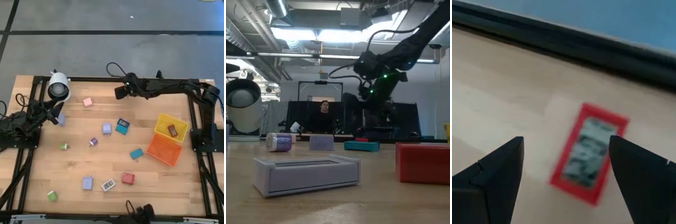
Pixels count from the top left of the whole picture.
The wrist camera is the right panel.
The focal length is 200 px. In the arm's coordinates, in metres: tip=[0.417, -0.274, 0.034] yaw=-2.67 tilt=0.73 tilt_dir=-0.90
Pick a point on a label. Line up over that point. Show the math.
Label: pixel (588, 152)
Spot straight below the gripper: (574, 155)
Gap right in the image ~ 0.010 m
Gap up in the image ~ 0.002 m
Image right, in the arm's axes = (cos(yaw), sin(yaw)) = (cos(-2.67), sin(-2.67)) = (-0.891, -0.454)
Image up, in the arm's axes = (-sin(yaw), cos(yaw)) = (0.454, -0.891)
Move = gap right * image right + gap up * image up = 0.010 * (-0.891, -0.454) + 0.002 * (0.454, -0.891) = (-0.008, -0.006) m
New position = tip + move = (0.417, -0.274) + (-0.008, -0.006) = (0.409, -0.280) m
Distance to move = sqrt((-0.008)**2 + (-0.006)**2) = 0.010 m
Lined up to begin with (within 0.02 m)? 0.010 < 0.02, so yes
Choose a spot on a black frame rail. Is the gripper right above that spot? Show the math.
Black frame rail: pixel (613, 53)
Spot straight below the gripper: (574, 155)
Gap right in the image ~ 0.035 m
Gap up in the image ~ 0.079 m
Image right, in the arm's axes = (cos(yaw), sin(yaw)) = (cos(-2.67), sin(-2.67)) = (-0.891, -0.454)
Image up, in the arm's axes = (-sin(yaw), cos(yaw)) = (0.454, -0.891)
Move = gap right * image right + gap up * image up = 0.035 * (-0.891, -0.454) + 0.079 * (0.454, -0.891) = (0.005, -0.086) m
New position = tip + move = (0.417, -0.274) + (0.005, -0.086) = (0.422, -0.360) m
Distance to move = sqrt(0.005**2 + (-0.086)**2) = 0.086 m
Lined up (within 0.02 m)? 0.086 >= 0.02, so no
